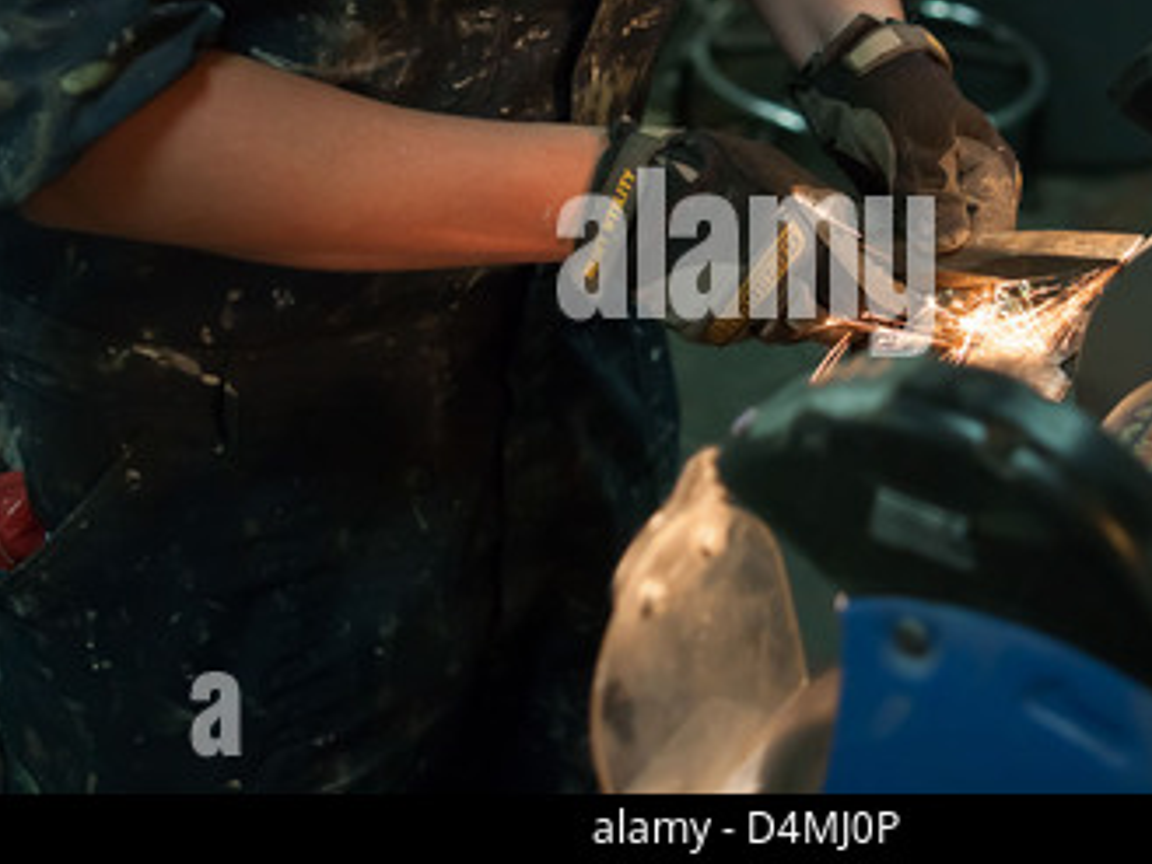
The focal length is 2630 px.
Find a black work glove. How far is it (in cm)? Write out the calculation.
Position in the image: (719, 243)
Edges: (586, 215), (901, 292)
Size in the image = sqrt((901 - 586)^2 + (292 - 215)^2) = 324 px
Actual size: about 14.8 cm
Depth = focal length * actual size / size in the image = 2630 * 14.8 / 324 = 120.1 cm
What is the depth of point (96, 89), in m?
1.07
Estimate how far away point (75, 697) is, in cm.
129.4
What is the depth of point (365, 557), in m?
1.32
